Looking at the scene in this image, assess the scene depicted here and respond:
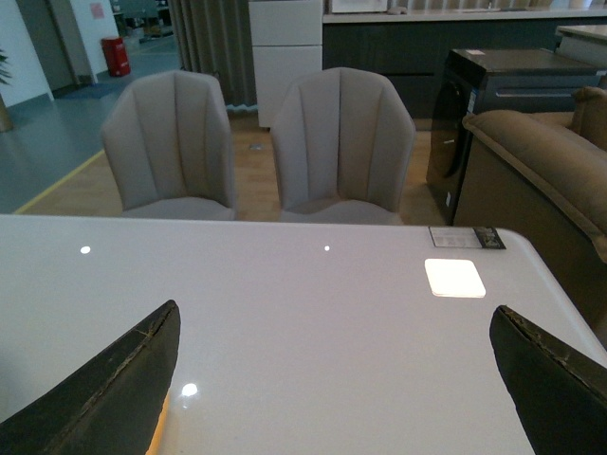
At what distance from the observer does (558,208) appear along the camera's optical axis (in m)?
1.128

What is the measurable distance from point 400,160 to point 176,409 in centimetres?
98.8

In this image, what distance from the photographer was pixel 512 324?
0.091 m

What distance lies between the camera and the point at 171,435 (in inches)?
16.75

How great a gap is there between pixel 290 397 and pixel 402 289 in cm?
27.9

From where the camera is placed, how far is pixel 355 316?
59.6cm

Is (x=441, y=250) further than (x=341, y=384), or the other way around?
(x=441, y=250)

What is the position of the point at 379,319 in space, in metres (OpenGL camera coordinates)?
(0.118, -0.137, -0.588)

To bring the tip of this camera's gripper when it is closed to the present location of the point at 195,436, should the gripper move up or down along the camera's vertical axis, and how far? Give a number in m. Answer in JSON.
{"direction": "down", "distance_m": 0.210}

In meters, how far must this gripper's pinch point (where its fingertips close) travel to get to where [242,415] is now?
0.409

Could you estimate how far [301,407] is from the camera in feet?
1.514

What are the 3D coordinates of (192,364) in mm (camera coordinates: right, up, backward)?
(-152, -180, -511)

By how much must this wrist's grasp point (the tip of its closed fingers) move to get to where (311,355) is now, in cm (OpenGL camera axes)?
(0.3, -15.1, -42.8)

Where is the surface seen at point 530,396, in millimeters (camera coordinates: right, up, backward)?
(50, -37, -83)

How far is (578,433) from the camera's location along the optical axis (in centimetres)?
7.3

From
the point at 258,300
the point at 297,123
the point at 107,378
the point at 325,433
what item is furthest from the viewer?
the point at 297,123

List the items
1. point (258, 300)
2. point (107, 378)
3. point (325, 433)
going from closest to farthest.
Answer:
1. point (107, 378)
2. point (325, 433)
3. point (258, 300)

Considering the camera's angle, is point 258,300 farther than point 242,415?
Yes

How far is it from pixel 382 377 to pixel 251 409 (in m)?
0.174

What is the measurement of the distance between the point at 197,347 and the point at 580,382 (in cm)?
52.7

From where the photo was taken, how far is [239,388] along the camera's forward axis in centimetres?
48.1

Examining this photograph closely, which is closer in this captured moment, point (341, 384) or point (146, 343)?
point (146, 343)

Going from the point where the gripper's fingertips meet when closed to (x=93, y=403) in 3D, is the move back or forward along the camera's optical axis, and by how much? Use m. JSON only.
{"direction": "back", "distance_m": 0.035}

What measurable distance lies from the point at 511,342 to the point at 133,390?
3.40 inches

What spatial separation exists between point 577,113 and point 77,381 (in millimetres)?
1860

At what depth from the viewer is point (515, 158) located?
134.5 centimetres

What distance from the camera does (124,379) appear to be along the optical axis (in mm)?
74
